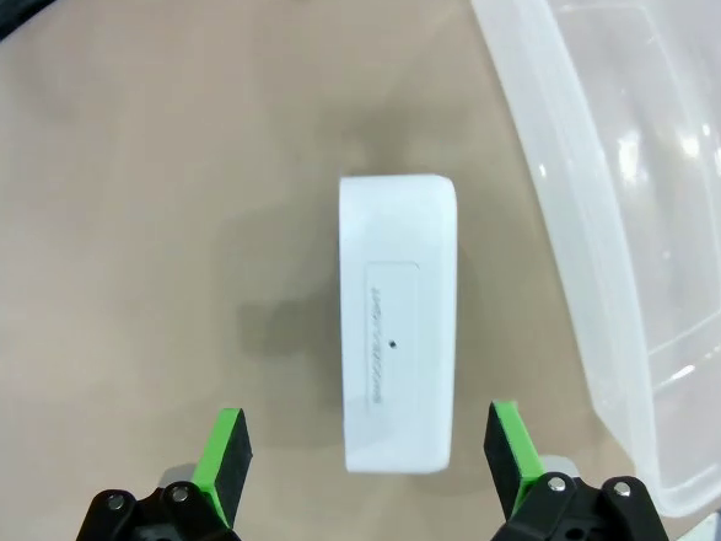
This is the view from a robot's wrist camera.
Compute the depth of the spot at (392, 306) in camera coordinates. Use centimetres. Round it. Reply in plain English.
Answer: That's 18 cm.
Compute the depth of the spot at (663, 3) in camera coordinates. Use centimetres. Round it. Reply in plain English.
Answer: That's 23 cm.
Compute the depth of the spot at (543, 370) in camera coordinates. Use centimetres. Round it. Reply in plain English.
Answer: That's 26 cm.
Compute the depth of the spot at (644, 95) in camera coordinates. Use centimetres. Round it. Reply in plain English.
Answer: That's 24 cm.
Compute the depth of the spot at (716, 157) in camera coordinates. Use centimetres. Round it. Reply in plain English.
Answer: That's 25 cm.
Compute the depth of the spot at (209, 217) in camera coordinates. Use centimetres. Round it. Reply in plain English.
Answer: That's 24 cm.
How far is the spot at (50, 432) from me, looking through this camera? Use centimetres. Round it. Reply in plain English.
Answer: Its depth is about 25 cm.
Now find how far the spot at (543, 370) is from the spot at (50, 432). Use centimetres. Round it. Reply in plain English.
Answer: I'd say 34 cm.
